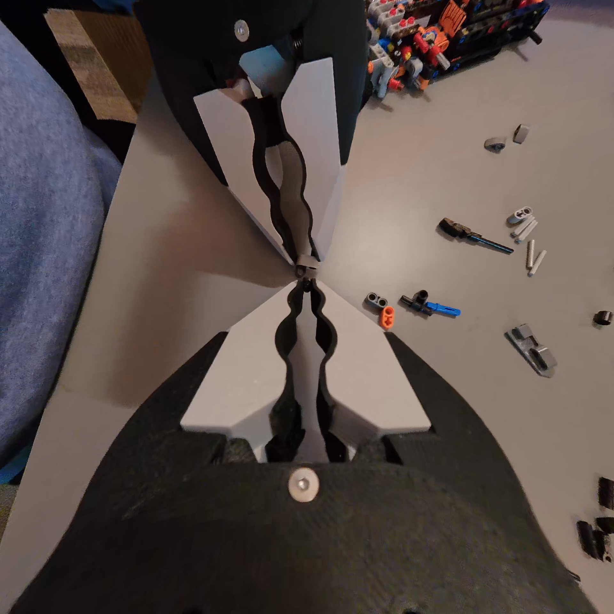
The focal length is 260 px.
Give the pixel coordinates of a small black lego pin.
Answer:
(306, 286)

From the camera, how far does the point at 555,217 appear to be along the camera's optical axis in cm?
20.9

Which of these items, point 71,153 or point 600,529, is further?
point 71,153

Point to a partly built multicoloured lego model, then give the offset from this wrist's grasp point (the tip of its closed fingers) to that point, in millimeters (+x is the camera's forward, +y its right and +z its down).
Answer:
(448, 40), offset (86, 131, -232)

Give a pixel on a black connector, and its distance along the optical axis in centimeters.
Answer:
(420, 303), 18.3 centimeters

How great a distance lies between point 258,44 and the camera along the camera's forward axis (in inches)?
4.04

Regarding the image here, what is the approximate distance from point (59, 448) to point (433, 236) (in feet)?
0.969

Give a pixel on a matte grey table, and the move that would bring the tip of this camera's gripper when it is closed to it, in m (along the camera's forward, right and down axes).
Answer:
(415, 172), offset (0.067, 0.092, -0.100)

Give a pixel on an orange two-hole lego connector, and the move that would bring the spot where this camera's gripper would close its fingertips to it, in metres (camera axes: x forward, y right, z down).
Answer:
(386, 316), offset (0.026, 0.055, 0.022)

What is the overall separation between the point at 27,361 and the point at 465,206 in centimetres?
32.7

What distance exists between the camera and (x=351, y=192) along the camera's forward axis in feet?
0.702

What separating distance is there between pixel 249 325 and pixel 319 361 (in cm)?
9.1

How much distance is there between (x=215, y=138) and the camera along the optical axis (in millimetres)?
130

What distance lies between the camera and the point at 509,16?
23.3cm

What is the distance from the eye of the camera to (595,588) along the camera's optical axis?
0.144 metres

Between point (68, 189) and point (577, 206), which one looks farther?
point (577, 206)

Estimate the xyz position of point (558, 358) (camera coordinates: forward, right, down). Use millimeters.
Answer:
(179, 174, 36)

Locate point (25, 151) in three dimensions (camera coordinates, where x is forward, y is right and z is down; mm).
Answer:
(159, -174, -96)

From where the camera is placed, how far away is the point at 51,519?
15.0 cm

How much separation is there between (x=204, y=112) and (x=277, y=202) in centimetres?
5.4

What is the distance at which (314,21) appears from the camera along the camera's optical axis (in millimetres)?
99

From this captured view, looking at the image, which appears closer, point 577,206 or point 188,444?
point 188,444
